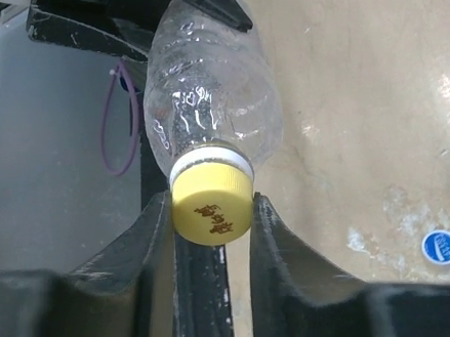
Real dimensions only: which is smaller, the bottle at (213, 113) or the yellow cap at (211, 192)?
Options: the bottle | the yellow cap
the yellow cap
Versus the yellow cap at (211, 192), is the blue cap at (441, 246) closer or farther in camera depth?
Options: farther | closer
farther
If someone dragged the bottle at (213, 113) to the blue cap at (441, 246), would that drag bring the object closer to the camera or farther from it?
Options: closer | farther
farther
Horizontally in the photo, is the path from the bottle at (213, 113) to the blue cap at (441, 246) to the right or to the left?
Options: left | right
right
The blue cap at (441, 246) is where the yellow cap at (211, 192) has to end up. Which way does it move, left or right?
Options: left | right
right
Measured from the bottle at (213, 113), is the blue cap at (441, 246) up or down in the camera frame?
Options: up | down
down
